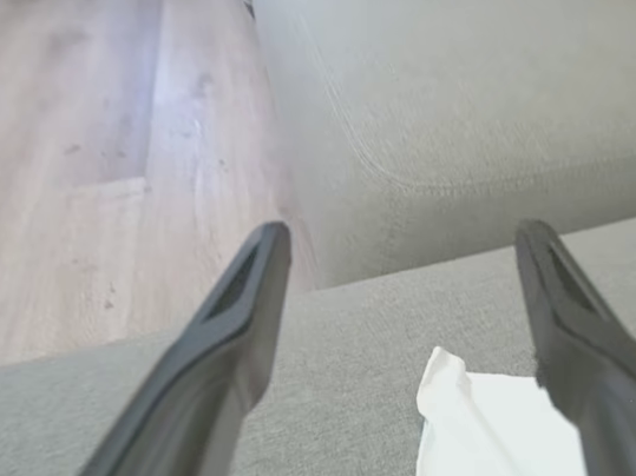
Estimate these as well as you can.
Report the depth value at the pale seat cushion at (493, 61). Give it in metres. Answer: 0.59 m
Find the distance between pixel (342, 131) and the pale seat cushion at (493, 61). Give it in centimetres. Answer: 18 cm
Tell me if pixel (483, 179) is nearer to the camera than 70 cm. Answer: Yep
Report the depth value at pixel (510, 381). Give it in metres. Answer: 0.28 m
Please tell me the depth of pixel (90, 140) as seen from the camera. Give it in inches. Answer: 49 in
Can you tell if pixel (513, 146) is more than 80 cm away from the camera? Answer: Nope
